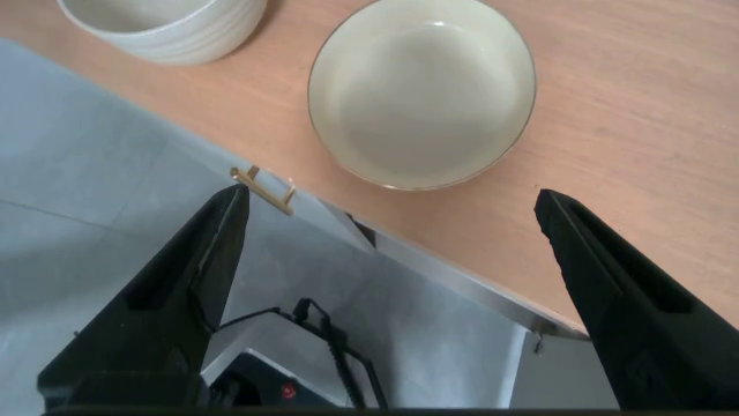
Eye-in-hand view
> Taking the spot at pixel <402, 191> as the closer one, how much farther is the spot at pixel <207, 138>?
4.4 centimeters
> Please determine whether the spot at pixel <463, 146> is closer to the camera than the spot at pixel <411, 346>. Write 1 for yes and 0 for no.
1
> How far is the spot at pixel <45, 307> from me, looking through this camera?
72.3 centimeters
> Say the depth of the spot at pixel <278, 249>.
110.4 centimeters
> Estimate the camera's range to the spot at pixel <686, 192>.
23.2 centimeters
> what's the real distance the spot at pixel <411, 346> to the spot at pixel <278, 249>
45.9 centimeters
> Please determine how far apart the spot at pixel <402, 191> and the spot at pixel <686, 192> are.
17.6 centimeters
